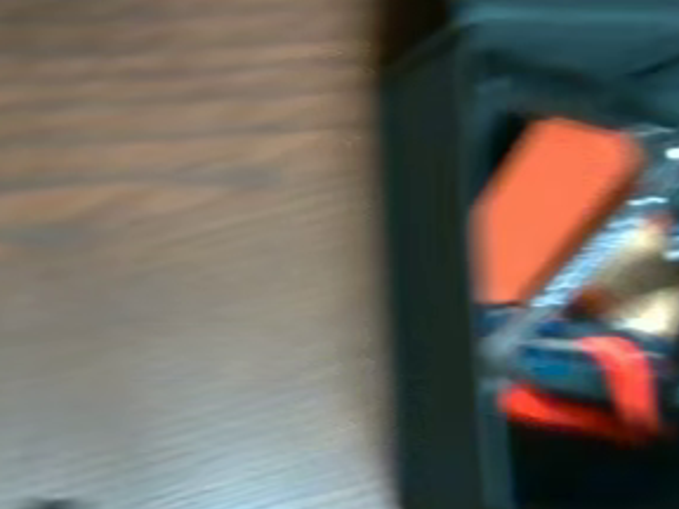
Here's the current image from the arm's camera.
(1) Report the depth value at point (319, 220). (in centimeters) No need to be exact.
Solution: 31 centimeters.
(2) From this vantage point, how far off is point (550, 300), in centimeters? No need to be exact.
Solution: 31 centimeters.
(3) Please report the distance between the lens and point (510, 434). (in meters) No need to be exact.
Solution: 0.33 meters.
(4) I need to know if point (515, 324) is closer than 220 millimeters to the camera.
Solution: No.
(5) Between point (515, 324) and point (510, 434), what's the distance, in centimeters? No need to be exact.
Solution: 6 centimeters.
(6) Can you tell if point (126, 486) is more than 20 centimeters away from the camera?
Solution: Yes.
